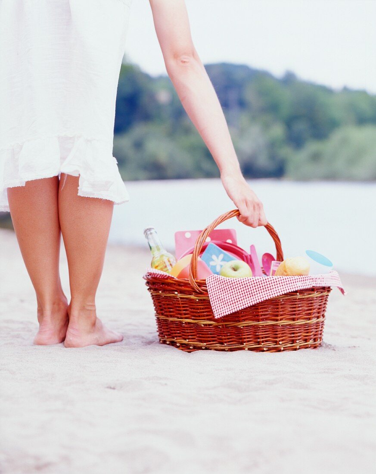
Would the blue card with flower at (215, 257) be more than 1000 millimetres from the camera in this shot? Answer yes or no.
Yes.
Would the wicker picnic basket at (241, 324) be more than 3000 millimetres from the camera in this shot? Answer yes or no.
No.
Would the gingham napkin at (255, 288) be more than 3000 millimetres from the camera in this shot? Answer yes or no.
No.
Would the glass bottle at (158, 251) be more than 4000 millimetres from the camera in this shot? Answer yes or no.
No.
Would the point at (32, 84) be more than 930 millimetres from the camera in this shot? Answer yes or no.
Yes.
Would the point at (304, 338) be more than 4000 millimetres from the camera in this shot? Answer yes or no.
No.
